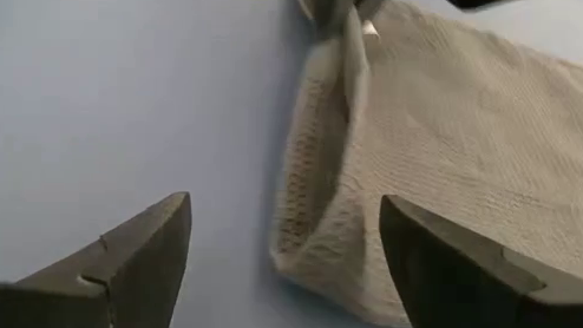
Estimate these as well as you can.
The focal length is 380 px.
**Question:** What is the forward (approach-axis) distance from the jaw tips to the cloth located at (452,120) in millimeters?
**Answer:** around 101 millimetres

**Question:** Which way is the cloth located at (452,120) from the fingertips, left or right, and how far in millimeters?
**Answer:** right: 98 millimetres

